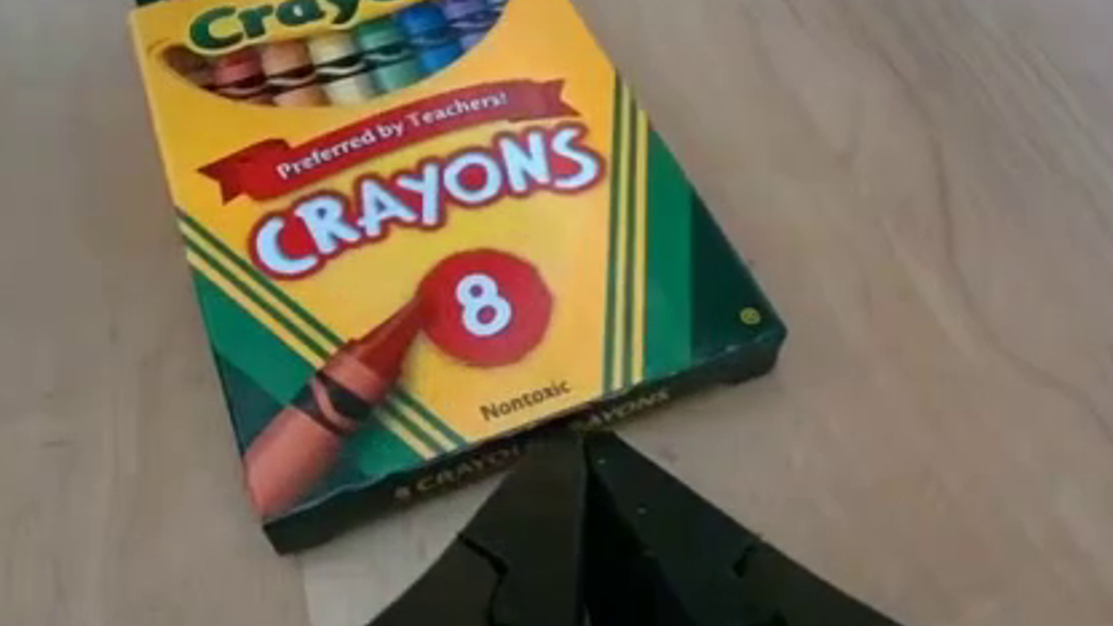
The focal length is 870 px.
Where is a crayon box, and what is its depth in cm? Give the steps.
Location: (472, 276)
Endpoints: (193, 271), (636, 102)
Size in the image = √((636 − 193)² + (271 − 102)²) = 474 px
Real size ≈ 7.1 cm
Distance = focal length × real size / size in the image = 870 × 7.1 / 474 = 13.0 cm
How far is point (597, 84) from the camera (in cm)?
13.7
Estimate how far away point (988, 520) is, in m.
0.110
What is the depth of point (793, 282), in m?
0.130
